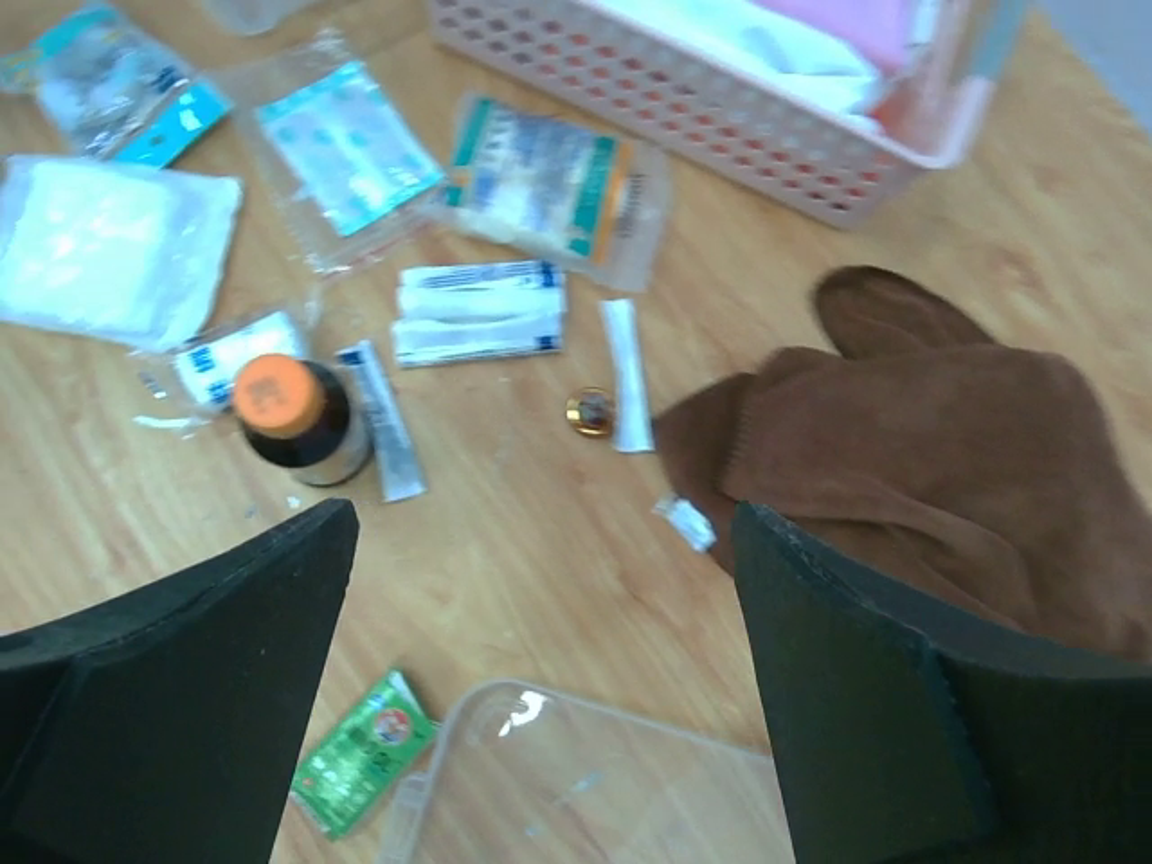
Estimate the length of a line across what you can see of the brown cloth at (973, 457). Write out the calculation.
Physical size: about 22.5 cm
Endpoints: (691, 396), (1138, 493)
Size in pixels = sqrt((1138 - 691)^2 + (493 - 396)^2) = 457 px
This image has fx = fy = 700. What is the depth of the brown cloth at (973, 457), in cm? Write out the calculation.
Depth = focal length * physical size / size in pixels = 700 * 22.5 / 457 = 34.5 cm
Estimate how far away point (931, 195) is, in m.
0.42
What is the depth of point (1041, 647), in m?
0.07
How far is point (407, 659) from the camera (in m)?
0.33
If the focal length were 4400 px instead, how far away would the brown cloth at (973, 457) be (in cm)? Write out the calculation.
Depth = focal length * physical size / size in pixels = 4400 * 22.5 / 457 = 216.6 cm
